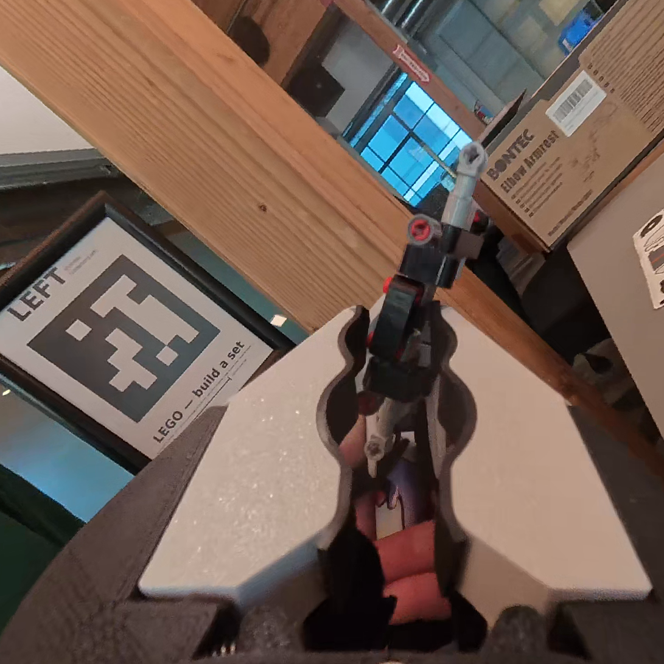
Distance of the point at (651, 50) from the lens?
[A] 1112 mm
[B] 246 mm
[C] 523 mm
C

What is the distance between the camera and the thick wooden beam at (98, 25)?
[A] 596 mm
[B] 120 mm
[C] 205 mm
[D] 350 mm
A

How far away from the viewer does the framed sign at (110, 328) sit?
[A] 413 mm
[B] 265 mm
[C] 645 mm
C

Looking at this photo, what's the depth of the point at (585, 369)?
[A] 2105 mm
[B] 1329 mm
B

